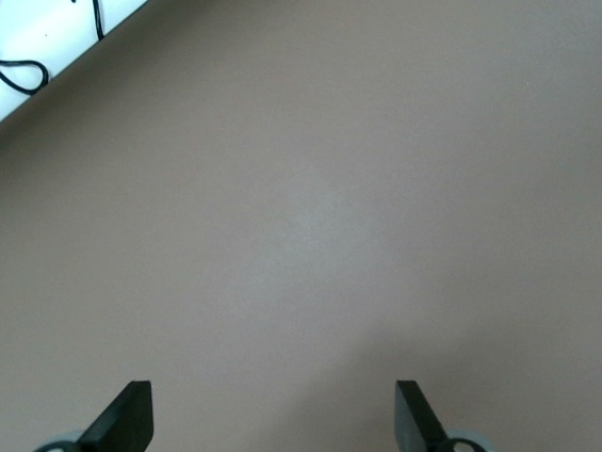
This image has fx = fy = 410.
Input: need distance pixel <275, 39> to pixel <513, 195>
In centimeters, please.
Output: The direct distance between pixel <275, 39> and pixel <513, 195> works out to 30.1 cm.
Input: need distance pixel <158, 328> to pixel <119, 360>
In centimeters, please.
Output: The direct distance between pixel <158, 328> and pixel <119, 360> works out to 5.1 cm.
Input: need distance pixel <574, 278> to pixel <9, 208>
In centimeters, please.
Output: The direct distance between pixel <574, 278> and pixel <9, 208> works out to 59.4 cm.
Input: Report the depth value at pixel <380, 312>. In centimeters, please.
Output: Pixel <380, 312> sits 39.7 cm from the camera.
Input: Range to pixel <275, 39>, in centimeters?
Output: The camera sees pixel <275, 39> at a depth of 46.0 cm.
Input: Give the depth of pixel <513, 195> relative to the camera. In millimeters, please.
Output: Looking through the camera, pixel <513, 195> is about 403 mm away.
